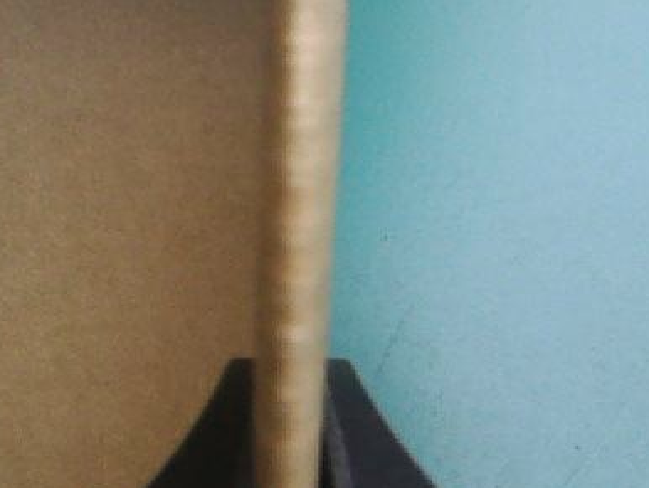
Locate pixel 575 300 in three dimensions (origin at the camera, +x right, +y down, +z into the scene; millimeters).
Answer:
(105, 23, 357)

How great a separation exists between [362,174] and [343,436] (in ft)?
0.975

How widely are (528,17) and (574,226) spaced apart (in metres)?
0.113

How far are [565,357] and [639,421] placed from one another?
35 millimetres

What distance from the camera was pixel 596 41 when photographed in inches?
15.89

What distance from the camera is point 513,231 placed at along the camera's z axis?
371 millimetres

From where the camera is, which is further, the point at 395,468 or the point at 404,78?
the point at 404,78

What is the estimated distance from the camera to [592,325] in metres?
0.352

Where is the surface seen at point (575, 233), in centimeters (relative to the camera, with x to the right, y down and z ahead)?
(10.9, -0.5, 36.8)

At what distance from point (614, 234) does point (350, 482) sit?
0.305m

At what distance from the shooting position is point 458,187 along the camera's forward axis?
0.381 meters

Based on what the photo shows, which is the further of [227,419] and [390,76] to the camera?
[390,76]

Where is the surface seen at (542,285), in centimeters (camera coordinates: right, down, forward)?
(9.2, 1.7, 36.1)

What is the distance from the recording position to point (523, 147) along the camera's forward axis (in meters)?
0.386

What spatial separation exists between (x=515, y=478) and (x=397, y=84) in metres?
0.187

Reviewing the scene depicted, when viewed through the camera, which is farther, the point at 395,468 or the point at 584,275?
the point at 584,275

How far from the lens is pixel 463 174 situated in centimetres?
38.4

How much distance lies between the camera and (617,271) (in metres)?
0.360

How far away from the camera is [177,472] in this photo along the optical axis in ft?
0.284

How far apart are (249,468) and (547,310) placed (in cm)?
28.5

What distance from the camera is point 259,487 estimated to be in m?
0.087
